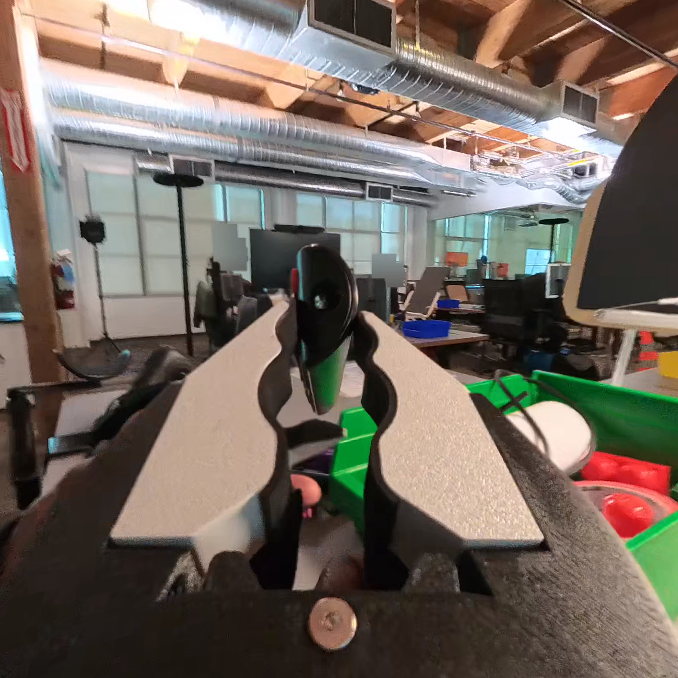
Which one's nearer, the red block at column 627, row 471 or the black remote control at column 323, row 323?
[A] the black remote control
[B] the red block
A
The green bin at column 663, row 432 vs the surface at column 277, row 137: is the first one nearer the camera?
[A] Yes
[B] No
A
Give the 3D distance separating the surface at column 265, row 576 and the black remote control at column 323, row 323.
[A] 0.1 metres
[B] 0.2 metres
B
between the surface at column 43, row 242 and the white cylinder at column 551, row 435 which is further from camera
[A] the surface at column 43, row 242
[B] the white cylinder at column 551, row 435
A
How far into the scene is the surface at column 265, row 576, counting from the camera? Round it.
0.3 metres
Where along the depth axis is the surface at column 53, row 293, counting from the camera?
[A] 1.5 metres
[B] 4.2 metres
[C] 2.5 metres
C
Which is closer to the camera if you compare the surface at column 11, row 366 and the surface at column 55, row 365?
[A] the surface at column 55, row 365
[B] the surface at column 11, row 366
A
